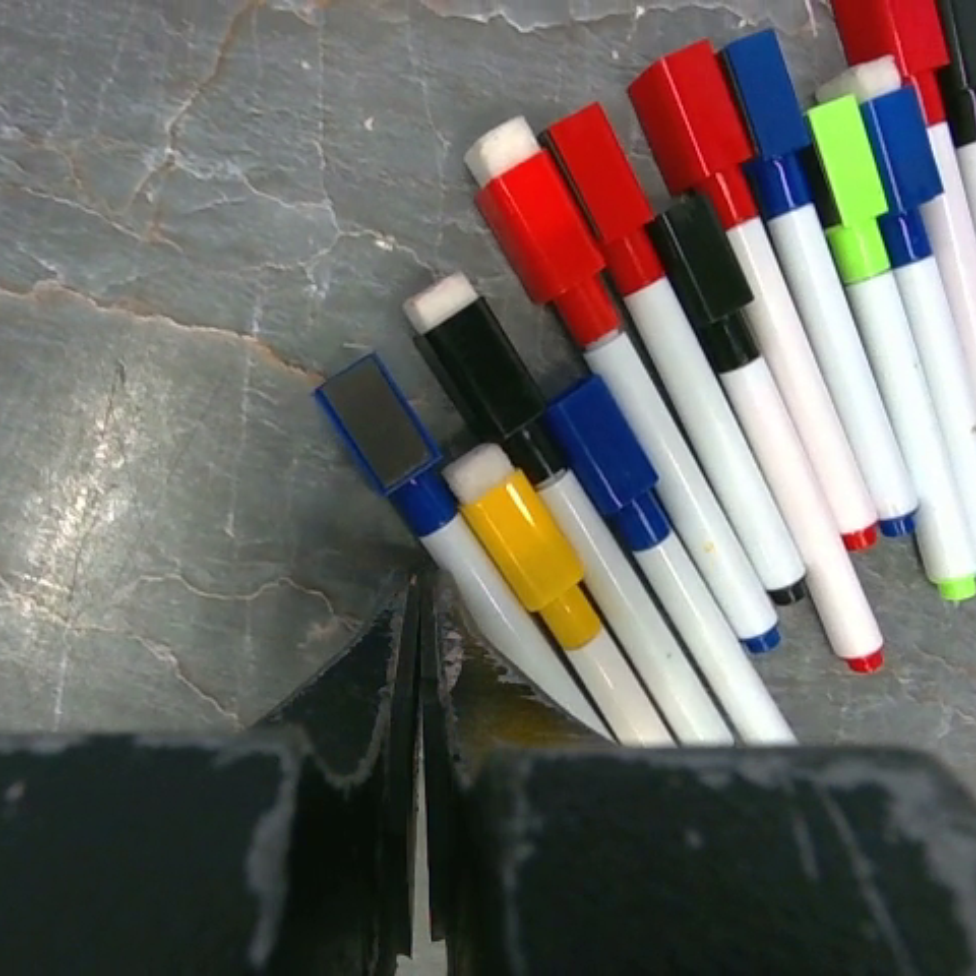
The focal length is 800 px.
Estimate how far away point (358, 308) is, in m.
0.147
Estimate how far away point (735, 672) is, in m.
0.158
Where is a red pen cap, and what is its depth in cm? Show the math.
Position in the image: (686, 106)
Endpoints: (665, 58), (734, 225)
Apparent size = sqrt((734 - 665)^2 + (225 - 58)^2) = 181 px
True size: about 3.3 cm
Distance = focal length * true size / apparent size = 800 * 3.3 / 181 = 14.6 cm
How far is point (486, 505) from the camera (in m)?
0.142
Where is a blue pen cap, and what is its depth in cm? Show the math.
Position in the image: (590, 428)
Endpoints: (568, 391), (657, 544)
Apparent size = sqrt((657 - 568)^2 + (544 - 391)^2) = 177 px
True size: about 3.4 cm
Distance = focal length * true size / apparent size = 800 * 3.4 / 177 = 15.4 cm
